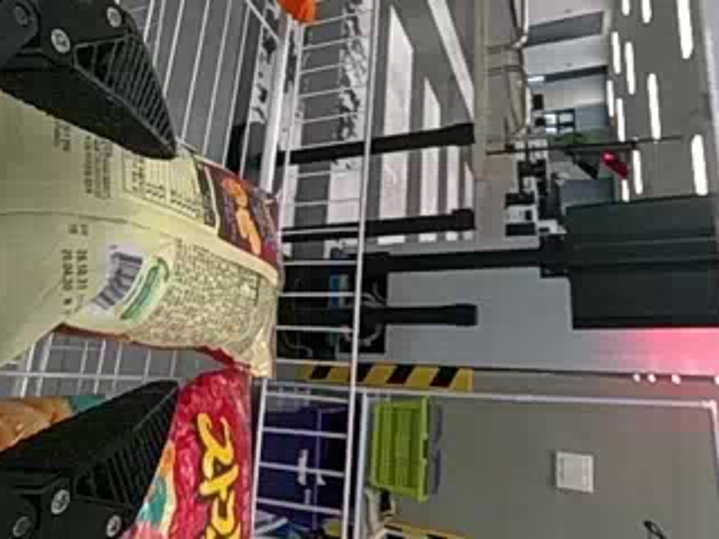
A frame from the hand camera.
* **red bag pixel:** (212, 448)
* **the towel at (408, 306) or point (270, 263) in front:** No towel in view
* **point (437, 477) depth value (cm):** 176.3
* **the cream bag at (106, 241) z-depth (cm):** 20.2
